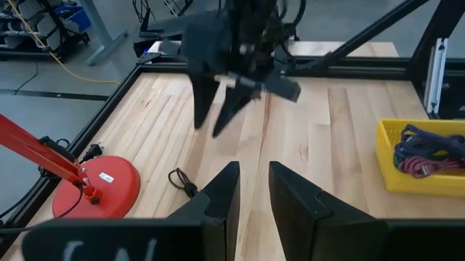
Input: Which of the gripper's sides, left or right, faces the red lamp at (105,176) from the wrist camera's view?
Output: left
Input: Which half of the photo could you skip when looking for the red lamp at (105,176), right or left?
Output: right
